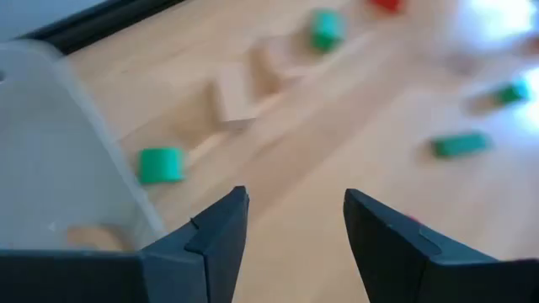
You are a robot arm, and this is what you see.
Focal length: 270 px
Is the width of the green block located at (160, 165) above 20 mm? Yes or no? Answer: Yes.
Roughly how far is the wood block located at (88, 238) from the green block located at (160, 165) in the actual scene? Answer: 7.9 cm.
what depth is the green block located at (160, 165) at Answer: 24.6 cm.
